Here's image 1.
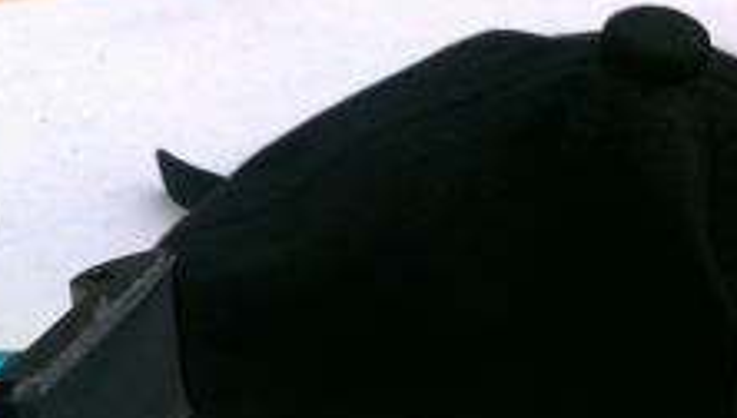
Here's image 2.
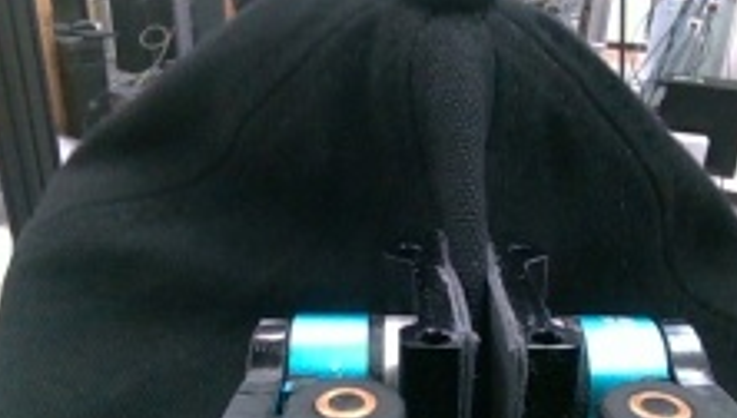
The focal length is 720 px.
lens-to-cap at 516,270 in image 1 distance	11.8 cm
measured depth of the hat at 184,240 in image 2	14.2 cm
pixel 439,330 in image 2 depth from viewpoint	8.6 cm
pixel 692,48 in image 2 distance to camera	312.4 cm
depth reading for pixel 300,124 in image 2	14.4 cm
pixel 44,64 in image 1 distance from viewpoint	34.1 cm
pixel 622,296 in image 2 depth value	14.4 cm
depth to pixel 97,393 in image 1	7.6 cm
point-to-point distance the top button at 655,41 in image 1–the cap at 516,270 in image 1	4.2 cm
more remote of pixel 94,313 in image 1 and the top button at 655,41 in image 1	The top button at 655,41 in image 1
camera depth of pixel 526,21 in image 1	43.1 cm
